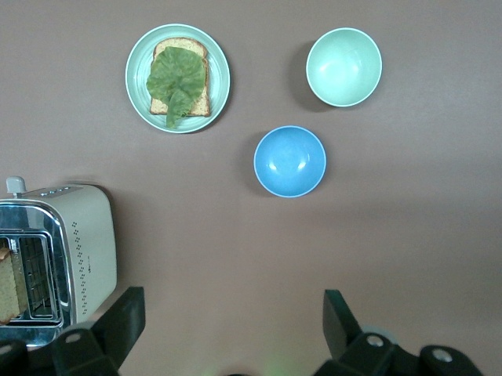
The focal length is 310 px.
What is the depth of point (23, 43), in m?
0.587
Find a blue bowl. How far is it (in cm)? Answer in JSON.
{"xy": [290, 154], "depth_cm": 61.4}
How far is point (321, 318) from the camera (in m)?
0.684
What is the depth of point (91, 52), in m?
0.589
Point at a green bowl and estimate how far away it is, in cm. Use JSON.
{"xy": [343, 60], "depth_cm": 58.1}
